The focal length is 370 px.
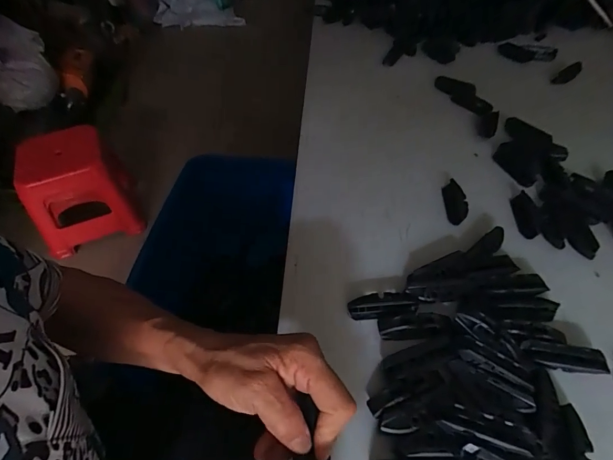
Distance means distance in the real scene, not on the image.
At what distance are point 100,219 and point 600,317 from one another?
1207 mm

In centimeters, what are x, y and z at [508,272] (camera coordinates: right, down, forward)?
(21.6, 4.5, 41.1)

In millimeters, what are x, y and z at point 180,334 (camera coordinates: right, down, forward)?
(-95, 79, 280)

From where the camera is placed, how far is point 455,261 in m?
0.42

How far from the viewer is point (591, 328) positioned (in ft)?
1.26

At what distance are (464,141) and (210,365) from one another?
49.0 cm

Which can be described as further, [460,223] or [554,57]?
[554,57]

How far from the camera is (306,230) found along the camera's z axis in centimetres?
45.6

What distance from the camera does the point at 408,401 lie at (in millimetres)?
322

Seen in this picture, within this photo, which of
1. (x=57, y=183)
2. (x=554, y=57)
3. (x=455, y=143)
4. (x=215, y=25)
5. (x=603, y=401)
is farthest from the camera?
(x=215, y=25)

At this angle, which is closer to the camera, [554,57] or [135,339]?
[135,339]

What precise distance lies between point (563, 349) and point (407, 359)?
0.14 meters

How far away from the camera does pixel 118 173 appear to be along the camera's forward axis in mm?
1274

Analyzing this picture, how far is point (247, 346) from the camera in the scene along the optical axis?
25.2 centimetres

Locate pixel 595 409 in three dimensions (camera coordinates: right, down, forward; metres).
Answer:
(0.245, 0.152, 0.332)

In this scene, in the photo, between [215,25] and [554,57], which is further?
[215,25]

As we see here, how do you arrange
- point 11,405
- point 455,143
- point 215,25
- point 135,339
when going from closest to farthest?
1. point 11,405
2. point 135,339
3. point 455,143
4. point 215,25

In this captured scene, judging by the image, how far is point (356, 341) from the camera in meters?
0.40

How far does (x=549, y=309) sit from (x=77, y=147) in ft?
3.96

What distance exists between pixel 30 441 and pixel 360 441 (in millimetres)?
237

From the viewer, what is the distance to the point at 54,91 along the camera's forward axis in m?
1.42

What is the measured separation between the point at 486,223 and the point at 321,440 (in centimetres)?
34.1

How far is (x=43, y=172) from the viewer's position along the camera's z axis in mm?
1027
